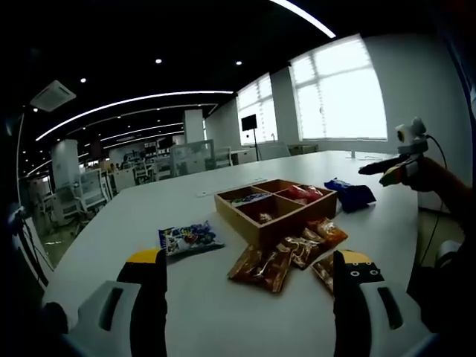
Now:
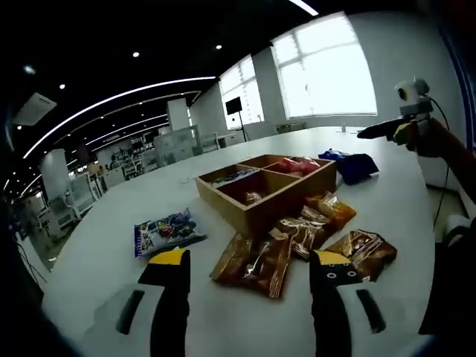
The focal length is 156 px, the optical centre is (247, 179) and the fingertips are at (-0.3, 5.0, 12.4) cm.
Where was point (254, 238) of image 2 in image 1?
[264, 249]
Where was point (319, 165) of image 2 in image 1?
[322, 194]
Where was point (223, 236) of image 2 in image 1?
[238, 246]
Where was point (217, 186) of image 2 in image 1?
[236, 205]
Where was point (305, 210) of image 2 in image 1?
[305, 231]
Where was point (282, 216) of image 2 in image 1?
[287, 235]
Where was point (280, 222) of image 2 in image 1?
[284, 239]
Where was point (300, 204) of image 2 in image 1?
[302, 226]
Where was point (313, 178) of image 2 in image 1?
[315, 205]
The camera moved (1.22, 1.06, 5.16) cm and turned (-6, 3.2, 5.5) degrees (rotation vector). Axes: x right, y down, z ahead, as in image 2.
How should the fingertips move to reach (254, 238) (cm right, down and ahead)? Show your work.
Same point in image 1: (264, 249)
Lens distortion: too large to triangulate
Estimated depth: about 15.8 cm
Right of the camera: about 0.8 cm
Down from the camera: about 6.3 cm
Offset = (right, down, depth) - fingertips = (0.8, 6.3, 15.8) - (-0.3, 5.0, 12.4) = (1.1, 1.3, 3.4) cm
Between the fingers? no
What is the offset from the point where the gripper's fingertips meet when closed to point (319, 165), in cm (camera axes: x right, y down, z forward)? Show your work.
Same point in image 1: (322, 194)
Lens distortion: small
Corrected for the turn = (322, 194) rotated by (6, -3.2, -5.5) degrees = (312, 171)
Disparity in x = 312 - 319 = -7 px, too small to triangulate
Estimated depth: about 25.5 cm
Right of the camera: about 12.7 cm
Down from the camera: about -2.5 cm
Offset = (right, down, depth) - fingertips = (12.7, -2.5, 25.5) - (-0.3, 5.0, 12.4) = (13.0, -7.5, 13.1) cm
Between the fingers? no
